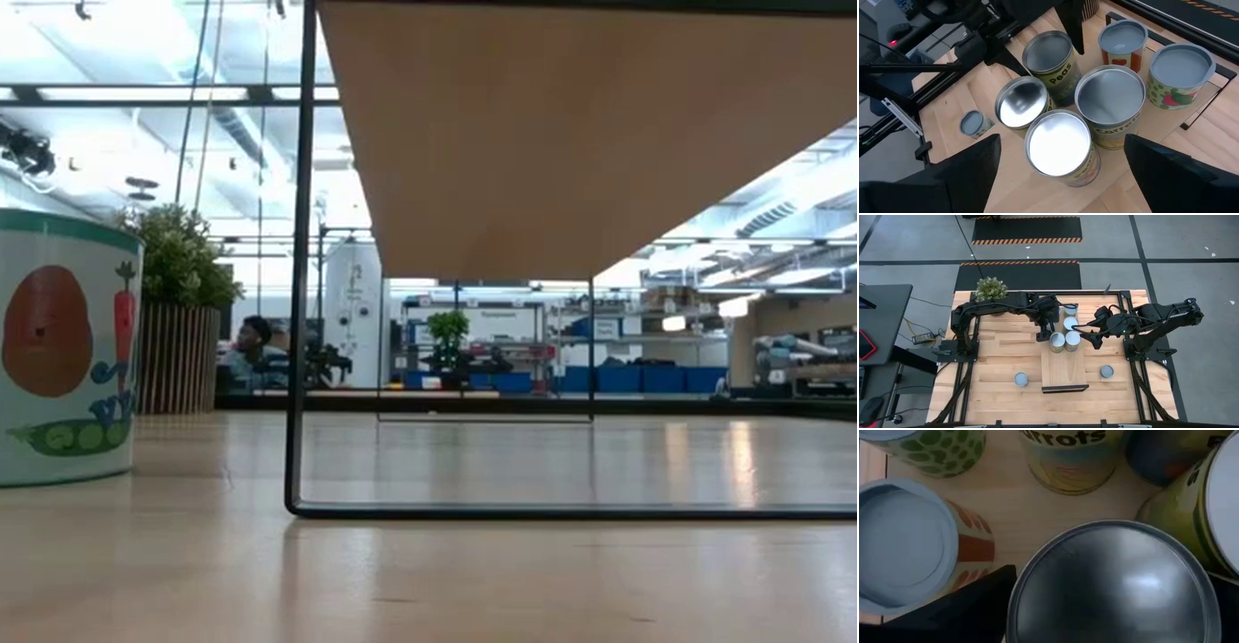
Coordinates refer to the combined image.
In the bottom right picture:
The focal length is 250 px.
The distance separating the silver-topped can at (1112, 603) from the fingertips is 3.1 cm.
